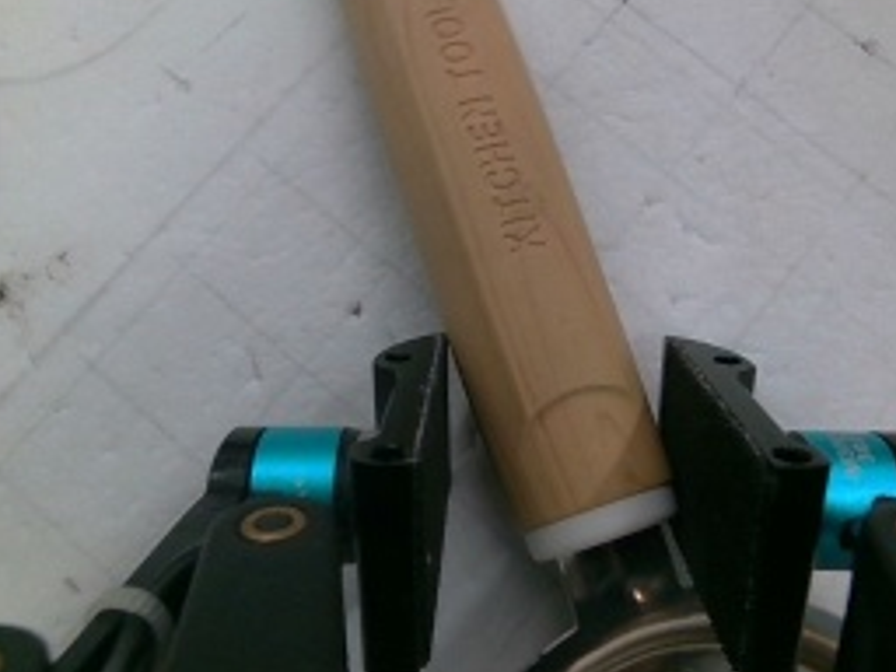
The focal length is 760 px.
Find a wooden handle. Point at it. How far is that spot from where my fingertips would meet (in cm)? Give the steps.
Where the fingertips would meet: at (548, 414), depth ≈ 11.4 cm
Wooden handle: at (551, 383), depth ≈ 8.2 cm
Forward = object depth - fingertip depth = 8.2 - 11.4 = -3.2 cm
Right of the fingertips ≈ -0.2 cm
Down from the fingertips ≈ -0.5 cm
Distance = √(forward² + right² + down²) = √((-3.2)² + (-0.2)² + (-0.5)²) = 3.2 cm
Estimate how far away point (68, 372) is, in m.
0.109
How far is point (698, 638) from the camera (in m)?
0.083
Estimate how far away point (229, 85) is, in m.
0.118
